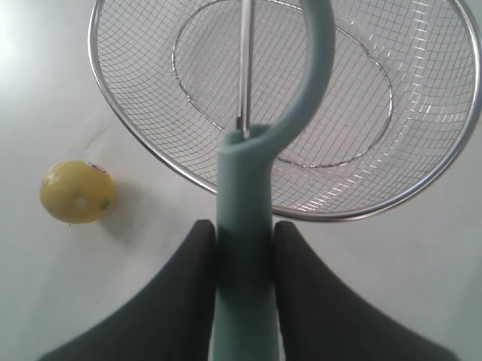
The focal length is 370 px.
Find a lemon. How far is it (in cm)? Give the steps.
Location: (77, 192)
Opposite edges: (68, 223), (87, 163)
Apparent size = √((87 - 68)² + (223 - 163)²) = 63 px
Physical size ≈ 5.3 cm
Distance from the camera = focal length × physical size / apparent size = 370 × 5.3 / 63 = 31.1 cm
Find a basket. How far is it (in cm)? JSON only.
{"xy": [339, 217], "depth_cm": 22.4}
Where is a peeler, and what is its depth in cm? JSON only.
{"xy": [245, 189], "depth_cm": 11.0}
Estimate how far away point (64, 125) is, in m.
0.39
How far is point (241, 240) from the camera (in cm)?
11.1
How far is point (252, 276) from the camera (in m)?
0.11
